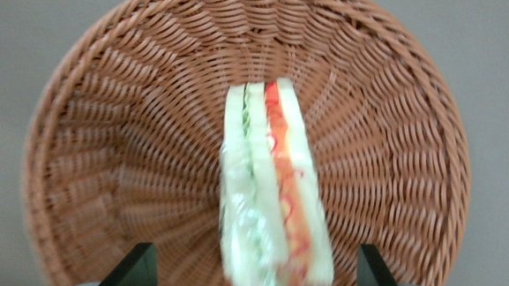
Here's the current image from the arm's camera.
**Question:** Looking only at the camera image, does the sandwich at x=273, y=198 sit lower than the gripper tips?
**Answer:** no

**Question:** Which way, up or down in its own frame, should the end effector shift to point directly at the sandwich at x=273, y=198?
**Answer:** up

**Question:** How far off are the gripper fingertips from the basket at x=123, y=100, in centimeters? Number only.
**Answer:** 15.7

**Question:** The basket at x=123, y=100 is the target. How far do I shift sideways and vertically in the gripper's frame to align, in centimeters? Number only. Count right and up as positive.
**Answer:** [-10.4, 6.6]

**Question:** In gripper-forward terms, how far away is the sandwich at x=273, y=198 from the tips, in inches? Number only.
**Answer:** 0.6

